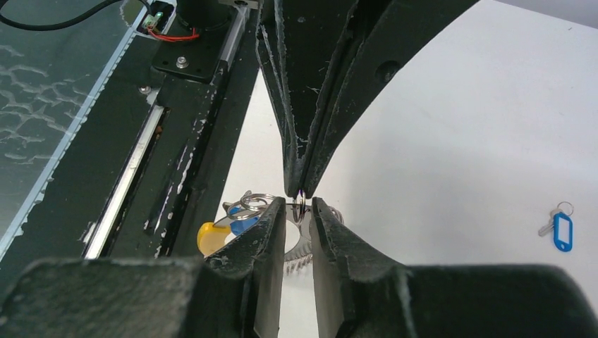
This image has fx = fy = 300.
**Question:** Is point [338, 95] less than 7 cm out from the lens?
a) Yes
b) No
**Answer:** b

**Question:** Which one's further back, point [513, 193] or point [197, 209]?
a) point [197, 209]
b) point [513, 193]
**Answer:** b

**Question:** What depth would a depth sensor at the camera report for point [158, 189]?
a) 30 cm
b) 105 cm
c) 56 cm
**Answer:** a

